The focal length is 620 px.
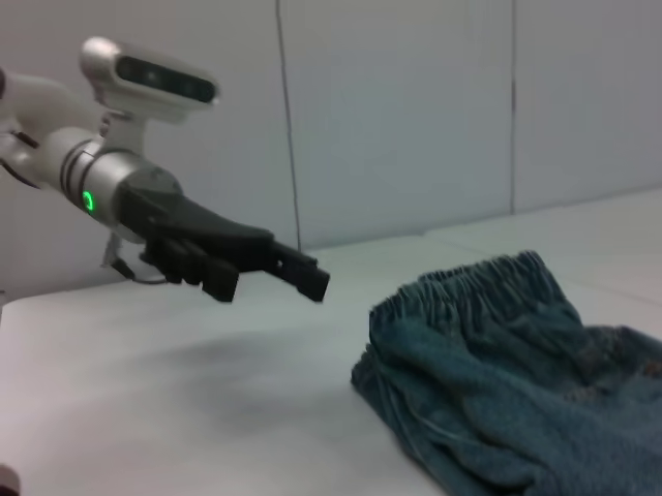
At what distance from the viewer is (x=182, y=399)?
1.565ft

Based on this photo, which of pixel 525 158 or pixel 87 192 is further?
pixel 525 158

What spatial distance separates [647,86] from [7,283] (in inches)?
40.95

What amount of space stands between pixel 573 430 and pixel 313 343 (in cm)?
25.0

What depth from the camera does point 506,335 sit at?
46.1 cm

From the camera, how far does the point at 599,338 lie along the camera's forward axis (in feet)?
1.52

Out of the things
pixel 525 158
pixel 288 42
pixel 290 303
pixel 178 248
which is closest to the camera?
pixel 178 248

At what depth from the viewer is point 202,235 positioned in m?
0.41

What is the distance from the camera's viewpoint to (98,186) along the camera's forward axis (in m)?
0.44

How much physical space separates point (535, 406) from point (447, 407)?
2.13 inches

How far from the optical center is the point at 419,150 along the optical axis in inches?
36.70

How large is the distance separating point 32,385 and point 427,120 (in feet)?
2.09

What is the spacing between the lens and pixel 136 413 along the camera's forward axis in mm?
460

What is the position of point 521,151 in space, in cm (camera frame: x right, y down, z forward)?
(29.6, -15.8, 101.1)

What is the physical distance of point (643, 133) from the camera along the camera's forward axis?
3.650ft

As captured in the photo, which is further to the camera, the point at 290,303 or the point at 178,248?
the point at 290,303

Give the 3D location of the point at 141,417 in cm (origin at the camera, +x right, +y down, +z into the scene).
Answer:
(-14.1, 12.1, 45.2)
